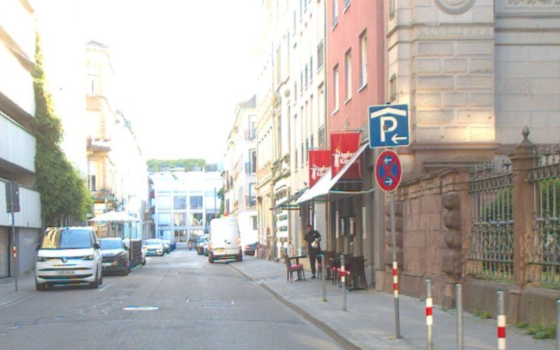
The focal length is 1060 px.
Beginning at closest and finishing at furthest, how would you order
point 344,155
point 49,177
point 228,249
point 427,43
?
point 427,43, point 344,155, point 49,177, point 228,249

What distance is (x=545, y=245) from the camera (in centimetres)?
1550

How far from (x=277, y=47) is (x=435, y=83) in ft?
106

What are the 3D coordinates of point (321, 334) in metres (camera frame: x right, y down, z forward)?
(0.66, 2.43, 16.86)

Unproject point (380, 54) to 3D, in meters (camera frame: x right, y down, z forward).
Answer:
(2.47, -2.85, 26.77)

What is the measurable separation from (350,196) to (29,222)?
17.9 metres

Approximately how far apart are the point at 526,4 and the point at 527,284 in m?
11.5

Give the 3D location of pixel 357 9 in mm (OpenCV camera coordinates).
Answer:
(2150, -4386, 30171)

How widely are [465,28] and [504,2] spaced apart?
160cm

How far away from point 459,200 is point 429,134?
5.33 m

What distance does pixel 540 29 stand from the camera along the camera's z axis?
25.7m

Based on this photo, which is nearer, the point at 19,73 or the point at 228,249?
the point at 19,73

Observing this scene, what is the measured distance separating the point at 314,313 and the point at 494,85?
7562 millimetres

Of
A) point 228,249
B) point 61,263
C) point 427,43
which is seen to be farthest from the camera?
point 228,249

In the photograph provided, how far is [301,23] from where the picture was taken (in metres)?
45.9

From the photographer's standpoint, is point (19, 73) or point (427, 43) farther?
point (19, 73)

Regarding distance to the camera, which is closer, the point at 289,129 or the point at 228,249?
the point at 289,129

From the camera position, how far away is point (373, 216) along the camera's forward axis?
2831 cm

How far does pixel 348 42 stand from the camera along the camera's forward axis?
3171 cm

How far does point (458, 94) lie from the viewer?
24.7m

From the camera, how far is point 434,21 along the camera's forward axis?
24.8m

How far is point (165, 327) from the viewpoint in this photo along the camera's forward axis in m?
17.3

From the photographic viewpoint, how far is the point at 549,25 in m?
25.7
